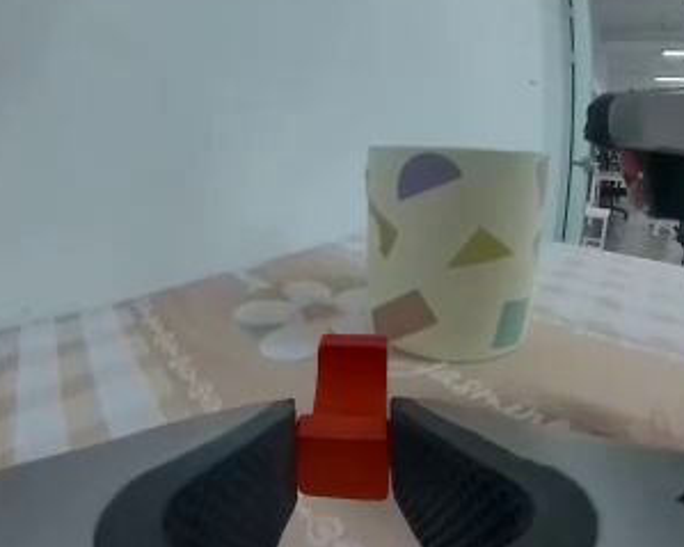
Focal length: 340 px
viewer distance to the spot at (470, 97):
95.2 cm
viewer distance to the tablecloth near (53, 378):
26.0 cm
viewer distance to the container near (454, 250):
26.7 cm
viewer distance to the spot at (444, 525):
8.1 cm
viewer distance to the spot at (76, 106):
31.3 cm
viewer distance to the spot at (387, 213):
29.2 cm
Distance (the tablecloth near (53, 378), the container near (454, 250)):
36.9 cm
camera-to-spot at (611, 264) distance:
49.7 cm
